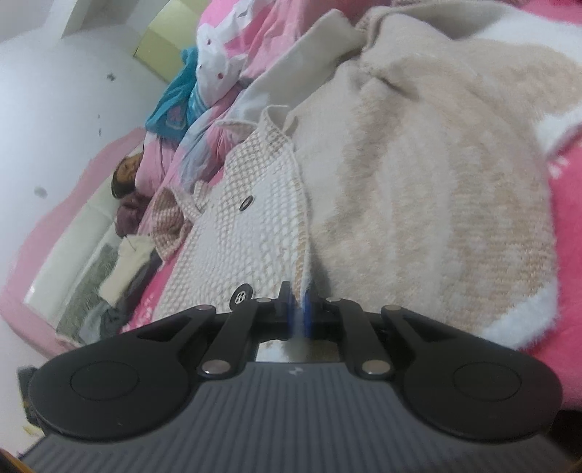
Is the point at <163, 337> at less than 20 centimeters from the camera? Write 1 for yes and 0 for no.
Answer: 1
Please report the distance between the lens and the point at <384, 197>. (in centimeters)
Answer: 16.9 centimeters
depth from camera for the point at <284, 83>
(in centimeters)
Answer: 47.5 centimeters
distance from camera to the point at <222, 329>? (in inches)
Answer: 3.0 inches
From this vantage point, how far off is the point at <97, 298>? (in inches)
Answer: 29.3 inches
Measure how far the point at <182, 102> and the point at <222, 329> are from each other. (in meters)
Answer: 1.008 meters
